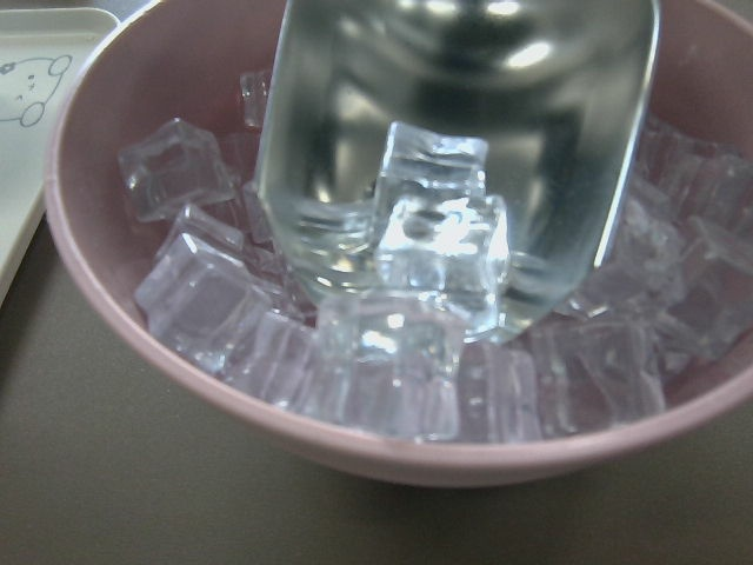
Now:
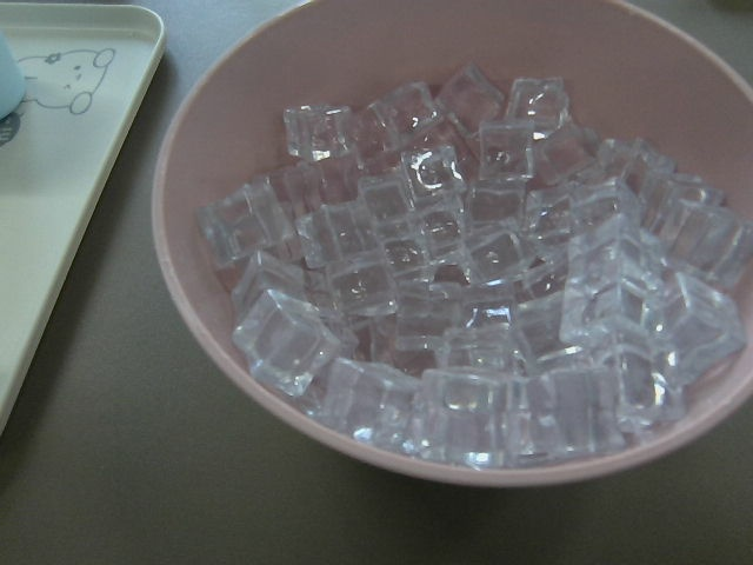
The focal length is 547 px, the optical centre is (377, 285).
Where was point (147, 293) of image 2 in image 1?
[91, 322]
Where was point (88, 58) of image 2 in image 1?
[43, 66]
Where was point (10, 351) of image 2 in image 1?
out of view
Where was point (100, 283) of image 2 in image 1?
[42, 311]
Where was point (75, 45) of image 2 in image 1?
[31, 53]
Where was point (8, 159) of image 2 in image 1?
out of view
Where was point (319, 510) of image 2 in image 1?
out of view
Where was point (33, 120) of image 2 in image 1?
out of view
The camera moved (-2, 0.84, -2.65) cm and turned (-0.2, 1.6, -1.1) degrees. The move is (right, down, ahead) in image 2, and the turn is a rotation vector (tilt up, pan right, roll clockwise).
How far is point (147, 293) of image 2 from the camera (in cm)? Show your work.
In image 1: (91, 322)
Lens distortion: small
With the camera's turn undone = (91, 322) rotated by (0.2, -1.6, 1.1) degrees = (71, 315)
Disparity in x = 71 - 147 = -76 px
Pixels from centre = 71 - 377 = -306 px
Depth = (focal length * move right - pixels from centre * move ahead) / disparity = (547 * (-2) - (-306) * (-2.65)) / (-76) = (-1094 - 810.9) / (-76) = -1904.9 / (-76) = 25.1 cm
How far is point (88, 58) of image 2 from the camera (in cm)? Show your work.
In image 1: (43, 66)
Lens distortion: small
With the camera's turn undone = (43, 66) rotated by (0.2, -1.6, 1.1) degrees = (26, 53)
Disparity in x = 26 - 88 = -62 px
Pixels from centre = 26 - 377 = -351 px
Depth = (focal length * move right - pixels from centre * move ahead) / disparity = (547 * (-2) - (-351) * (-2.65)) / (-62) = (-1094 - 930.15) / (-62) = -2024.15 / (-62) = 32.6 cm
